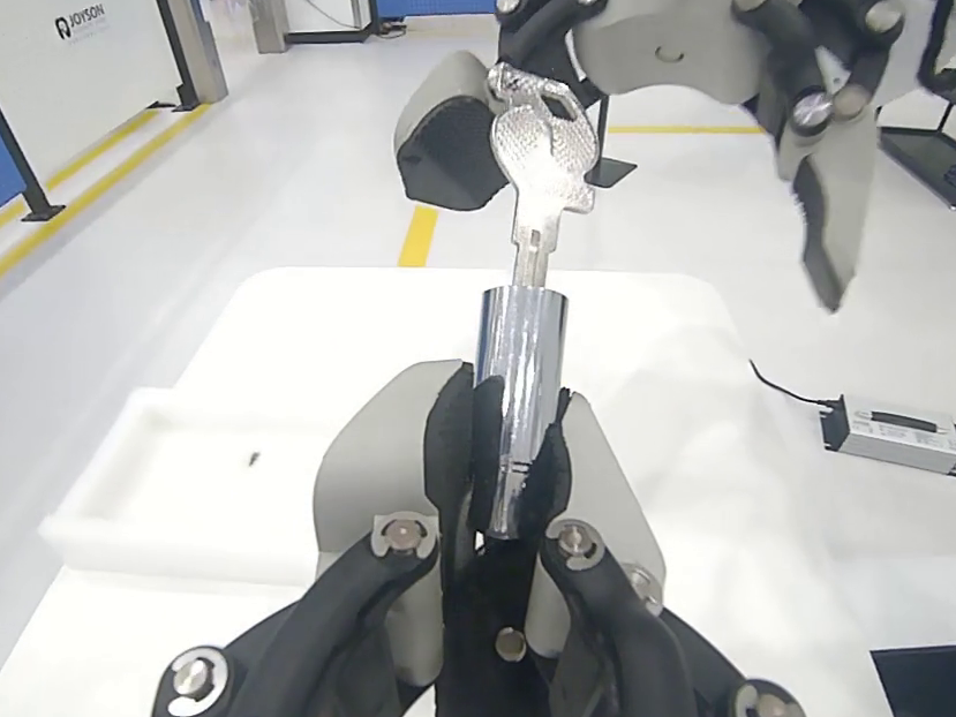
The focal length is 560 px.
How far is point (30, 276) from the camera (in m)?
2.012
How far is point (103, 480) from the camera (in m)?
0.439
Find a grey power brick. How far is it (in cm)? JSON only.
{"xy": [893, 431], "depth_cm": 121.8}
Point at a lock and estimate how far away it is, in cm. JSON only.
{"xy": [522, 368], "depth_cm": 11.7}
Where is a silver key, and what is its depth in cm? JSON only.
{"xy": [541, 172], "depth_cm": 12.7}
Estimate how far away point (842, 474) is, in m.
1.234
